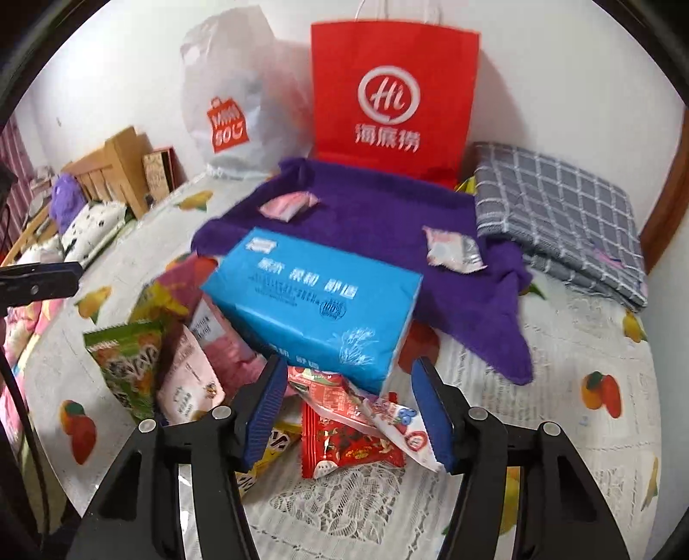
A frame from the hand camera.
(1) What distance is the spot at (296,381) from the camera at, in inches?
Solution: 6.4
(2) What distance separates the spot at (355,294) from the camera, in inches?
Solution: 6.9
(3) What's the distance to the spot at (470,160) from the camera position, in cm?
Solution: 37.0
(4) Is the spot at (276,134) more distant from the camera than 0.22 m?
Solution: yes
